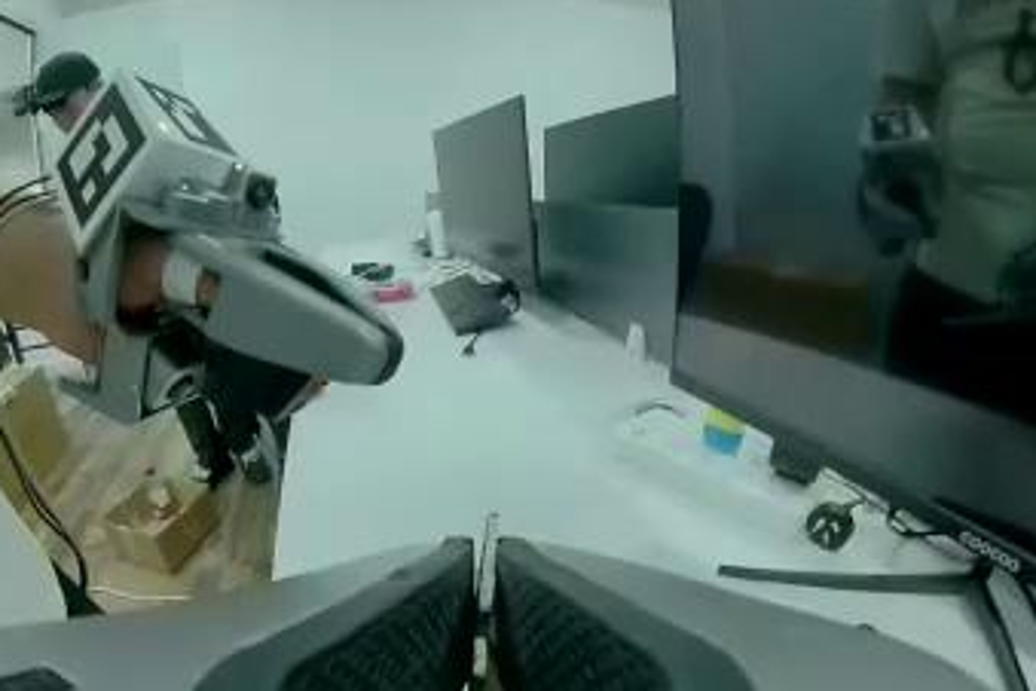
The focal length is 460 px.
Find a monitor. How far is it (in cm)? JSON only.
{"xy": [481, 151], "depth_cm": 100.8}
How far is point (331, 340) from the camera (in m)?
0.179
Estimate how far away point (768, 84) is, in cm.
28.1
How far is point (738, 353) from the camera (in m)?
0.364
